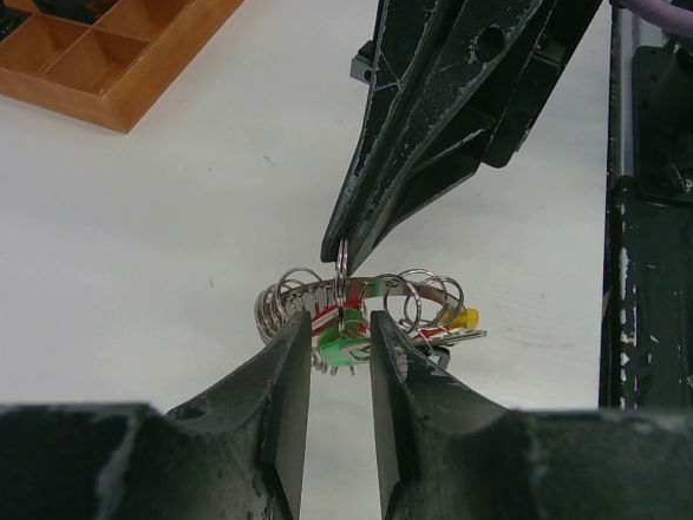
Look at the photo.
In this picture, how far from the camera is the point at column 691, row 466? (in millimeters)
31 millimetres
The point at column 272, row 484 is how far from the camera? (in millimeters)
63 millimetres
In this image, which is closer: the point at column 365, row 135 or the point at column 142, row 159?
the point at column 365, row 135
